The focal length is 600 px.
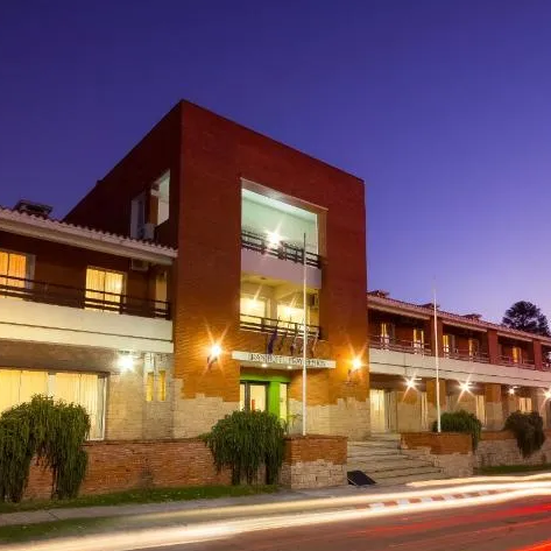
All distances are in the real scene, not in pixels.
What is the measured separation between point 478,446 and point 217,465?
1394 centimetres

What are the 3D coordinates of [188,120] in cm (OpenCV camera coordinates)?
(-324, -574, 2228)

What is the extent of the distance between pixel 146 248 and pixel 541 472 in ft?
61.0

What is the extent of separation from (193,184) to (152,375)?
709 cm

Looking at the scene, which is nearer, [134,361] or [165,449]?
[165,449]

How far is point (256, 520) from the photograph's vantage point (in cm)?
1197

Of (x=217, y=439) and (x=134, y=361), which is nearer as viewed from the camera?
(x=217, y=439)

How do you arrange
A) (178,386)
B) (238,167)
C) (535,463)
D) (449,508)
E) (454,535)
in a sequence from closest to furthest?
(454,535) → (449,508) → (178,386) → (238,167) → (535,463)

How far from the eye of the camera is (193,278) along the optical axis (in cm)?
2119

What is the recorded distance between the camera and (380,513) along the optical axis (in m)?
13.7

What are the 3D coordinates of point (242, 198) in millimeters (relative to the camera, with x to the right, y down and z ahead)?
(-1394, -3270, 25583)

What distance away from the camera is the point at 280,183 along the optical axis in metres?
24.9

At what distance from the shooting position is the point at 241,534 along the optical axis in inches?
422

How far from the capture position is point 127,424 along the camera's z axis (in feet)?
69.1

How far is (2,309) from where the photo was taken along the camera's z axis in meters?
16.6

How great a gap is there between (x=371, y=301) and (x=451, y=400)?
10504 millimetres

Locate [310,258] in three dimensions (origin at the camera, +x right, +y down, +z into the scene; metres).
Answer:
(1.50, -0.75, 25.97)

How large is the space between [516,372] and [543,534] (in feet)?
94.5

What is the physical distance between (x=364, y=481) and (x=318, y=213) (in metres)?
12.3

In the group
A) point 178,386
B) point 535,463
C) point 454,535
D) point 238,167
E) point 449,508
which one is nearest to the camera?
point 454,535

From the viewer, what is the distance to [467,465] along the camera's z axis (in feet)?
74.3

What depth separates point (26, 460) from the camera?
13.0 meters

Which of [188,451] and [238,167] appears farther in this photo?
[238,167]
